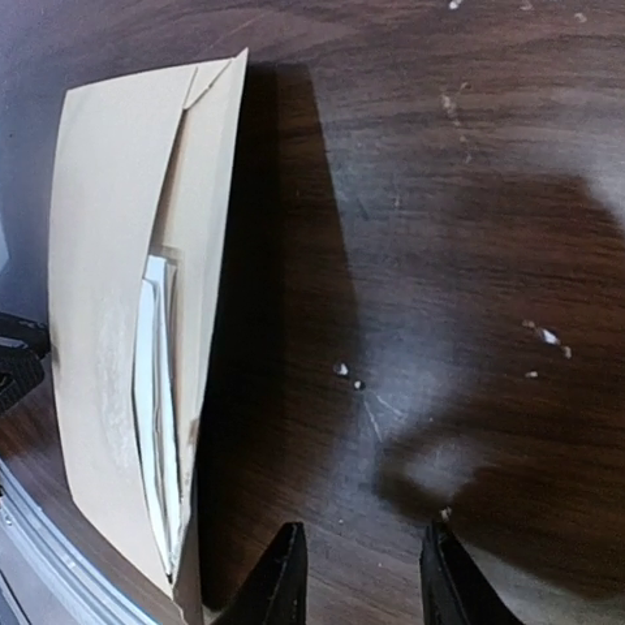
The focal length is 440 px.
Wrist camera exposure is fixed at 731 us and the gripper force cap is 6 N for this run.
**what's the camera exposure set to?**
731 us

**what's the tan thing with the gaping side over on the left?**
It looks like a paper envelope.

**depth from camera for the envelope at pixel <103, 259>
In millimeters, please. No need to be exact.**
142

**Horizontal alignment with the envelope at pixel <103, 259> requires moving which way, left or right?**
left

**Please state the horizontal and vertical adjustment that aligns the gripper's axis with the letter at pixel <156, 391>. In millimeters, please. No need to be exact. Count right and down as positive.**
-68, -8

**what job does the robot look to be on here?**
It looks like papers are being put into or taken out of an envelope.

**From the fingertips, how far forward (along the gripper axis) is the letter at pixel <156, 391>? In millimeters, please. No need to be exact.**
49

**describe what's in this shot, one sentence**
A beige paper envelope stands partly open with white papers inside on a scuffed dark wood-grain surface, with black gripper tips at the bottom edge and another black part at the left.

